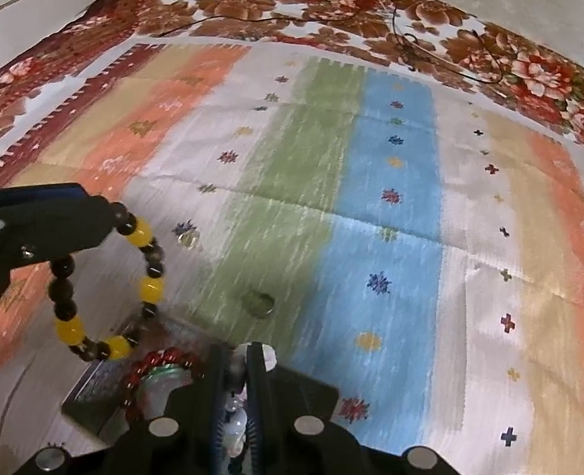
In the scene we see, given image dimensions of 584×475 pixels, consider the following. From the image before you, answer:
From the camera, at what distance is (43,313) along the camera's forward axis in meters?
0.261

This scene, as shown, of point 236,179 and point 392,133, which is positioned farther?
point 392,133

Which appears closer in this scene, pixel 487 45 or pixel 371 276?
pixel 371 276

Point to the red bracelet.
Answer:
(156, 362)

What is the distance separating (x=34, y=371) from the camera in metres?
0.225

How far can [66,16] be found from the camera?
0.793 m

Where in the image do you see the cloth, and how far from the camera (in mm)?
[386,216], 376 mm

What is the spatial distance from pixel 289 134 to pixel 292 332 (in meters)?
0.272

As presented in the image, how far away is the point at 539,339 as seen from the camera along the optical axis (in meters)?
0.297

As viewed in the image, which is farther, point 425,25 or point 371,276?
point 425,25

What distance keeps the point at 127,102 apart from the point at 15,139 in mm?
193

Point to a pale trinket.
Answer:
[237, 418]

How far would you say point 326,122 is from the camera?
0.485 meters

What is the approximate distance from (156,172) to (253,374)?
0.348 m

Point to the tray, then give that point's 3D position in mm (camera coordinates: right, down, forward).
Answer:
(95, 394), at (-123, 100, 192)

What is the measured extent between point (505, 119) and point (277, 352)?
0.607 metres

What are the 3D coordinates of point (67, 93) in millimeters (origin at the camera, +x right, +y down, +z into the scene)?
(-391, -273, 531)

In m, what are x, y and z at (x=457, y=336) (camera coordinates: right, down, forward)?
(0.150, 0.083, 0.292)

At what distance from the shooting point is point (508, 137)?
53.2cm

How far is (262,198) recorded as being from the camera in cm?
37.5

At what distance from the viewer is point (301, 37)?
2.286 feet
